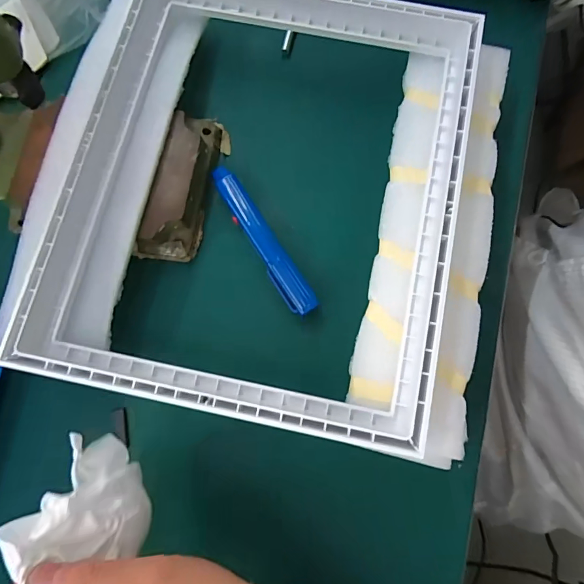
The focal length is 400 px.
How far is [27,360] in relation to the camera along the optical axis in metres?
0.267

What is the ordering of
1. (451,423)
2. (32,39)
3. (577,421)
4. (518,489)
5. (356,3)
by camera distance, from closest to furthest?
(451,423), (356,3), (577,421), (32,39), (518,489)

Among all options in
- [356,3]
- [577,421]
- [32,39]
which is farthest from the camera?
[32,39]

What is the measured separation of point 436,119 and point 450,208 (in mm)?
84

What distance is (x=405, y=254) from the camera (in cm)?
29.1

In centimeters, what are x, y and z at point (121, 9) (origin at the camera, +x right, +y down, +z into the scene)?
(-14.4, -24.2, 33.8)

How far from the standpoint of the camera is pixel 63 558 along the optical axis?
0.236 m

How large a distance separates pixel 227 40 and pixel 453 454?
39.7 centimetres

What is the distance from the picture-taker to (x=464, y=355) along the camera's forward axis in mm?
279

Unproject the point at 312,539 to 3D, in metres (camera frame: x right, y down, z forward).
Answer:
(0.017, 0.182, 0.308)

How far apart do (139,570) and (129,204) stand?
233mm

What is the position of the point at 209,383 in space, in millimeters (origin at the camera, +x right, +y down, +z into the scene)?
(-54, 60, 276)

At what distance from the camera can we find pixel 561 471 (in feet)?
1.297

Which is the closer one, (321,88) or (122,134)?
(122,134)

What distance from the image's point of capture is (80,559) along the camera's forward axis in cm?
23.9

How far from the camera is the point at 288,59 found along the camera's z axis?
1.205ft

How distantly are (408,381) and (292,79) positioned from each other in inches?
11.65

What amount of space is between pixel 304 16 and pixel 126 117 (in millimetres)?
165

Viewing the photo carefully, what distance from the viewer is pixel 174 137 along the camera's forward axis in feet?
1.057

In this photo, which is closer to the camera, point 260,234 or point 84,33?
point 260,234

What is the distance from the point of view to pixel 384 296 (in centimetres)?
29.1

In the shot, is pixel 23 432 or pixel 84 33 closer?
pixel 23 432

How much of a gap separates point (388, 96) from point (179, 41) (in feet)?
0.603
